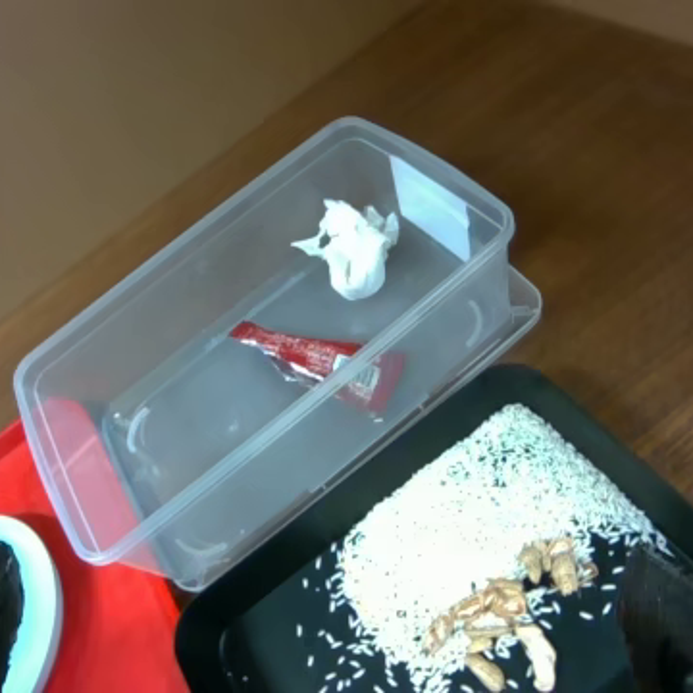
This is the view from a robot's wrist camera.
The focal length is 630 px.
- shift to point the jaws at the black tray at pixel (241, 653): 4.8 centimeters left, 25.6 centimeters down.
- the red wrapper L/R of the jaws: Left.
